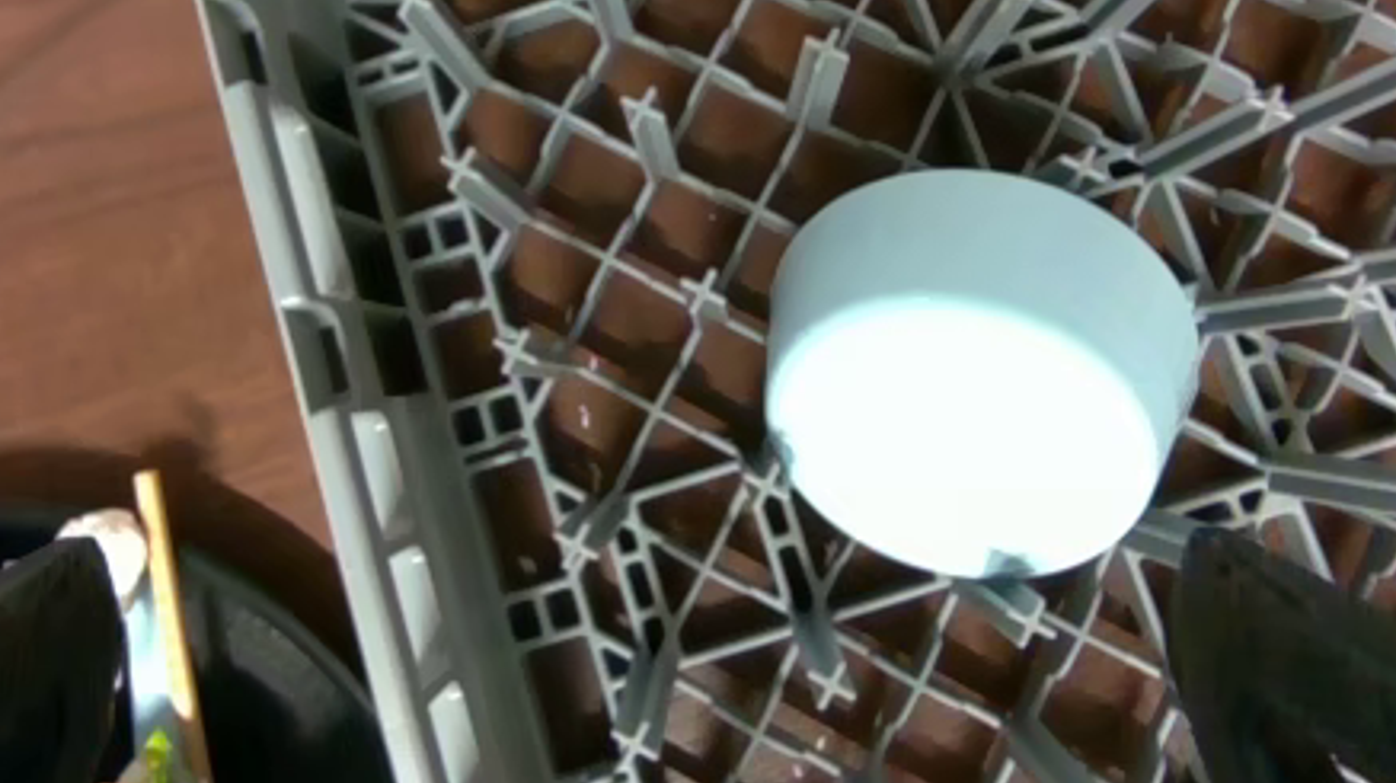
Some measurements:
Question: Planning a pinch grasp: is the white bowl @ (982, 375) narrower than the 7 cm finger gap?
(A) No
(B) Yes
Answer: (A) No

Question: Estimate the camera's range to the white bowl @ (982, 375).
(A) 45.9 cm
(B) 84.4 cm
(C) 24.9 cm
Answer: (C) 24.9 cm

